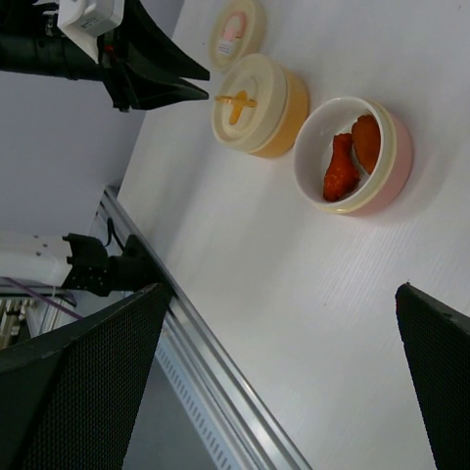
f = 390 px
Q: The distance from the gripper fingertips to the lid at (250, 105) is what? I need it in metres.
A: 0.353 metres.
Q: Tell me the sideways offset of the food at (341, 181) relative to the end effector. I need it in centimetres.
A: 5.7 centimetres to the right.
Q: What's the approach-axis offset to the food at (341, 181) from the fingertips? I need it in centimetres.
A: 20.7 centimetres.
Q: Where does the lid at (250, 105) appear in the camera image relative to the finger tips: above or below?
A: Above.
